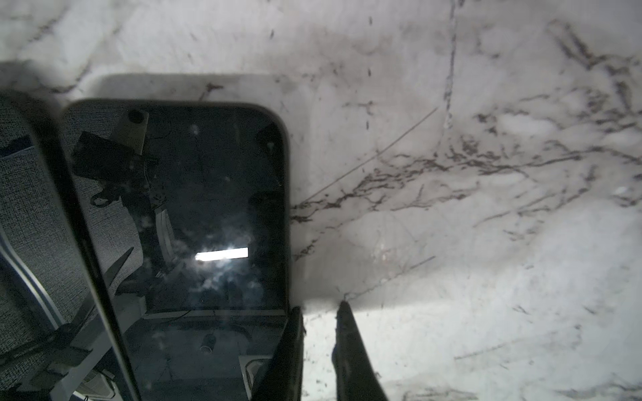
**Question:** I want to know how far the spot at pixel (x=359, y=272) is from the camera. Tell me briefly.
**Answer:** Depth: 9.4 centimeters.

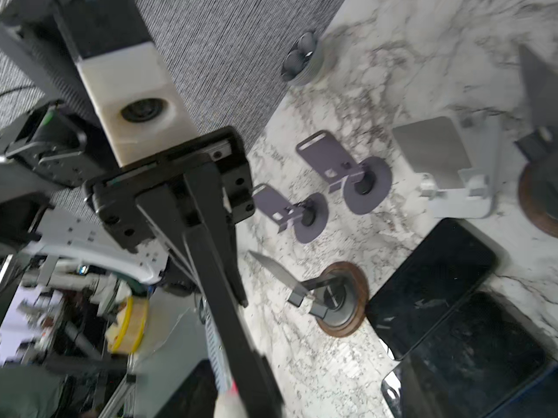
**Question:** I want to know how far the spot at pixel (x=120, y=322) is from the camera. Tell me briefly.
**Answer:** Depth: 94.1 centimeters.

